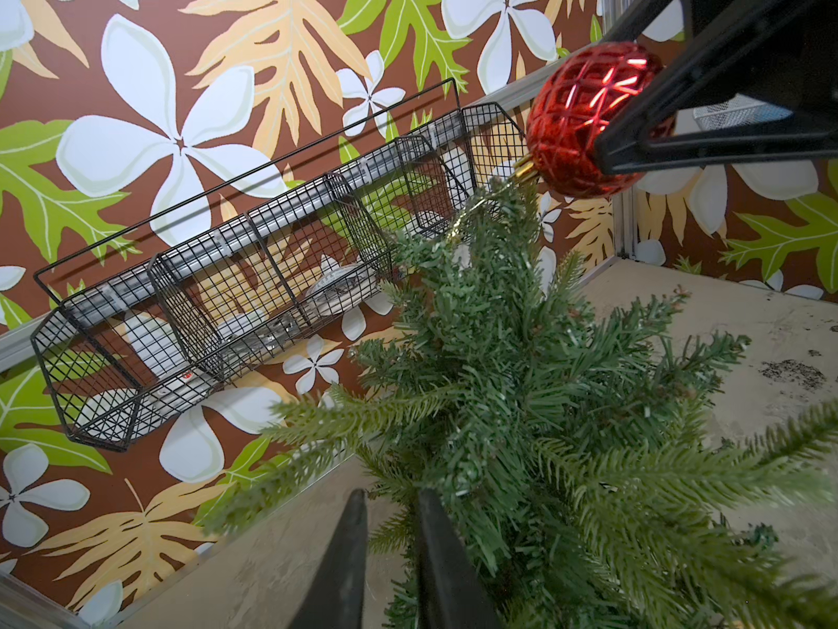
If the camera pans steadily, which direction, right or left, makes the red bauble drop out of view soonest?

left

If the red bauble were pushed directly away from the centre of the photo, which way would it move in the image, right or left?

right

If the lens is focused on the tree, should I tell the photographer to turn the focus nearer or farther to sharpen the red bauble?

nearer

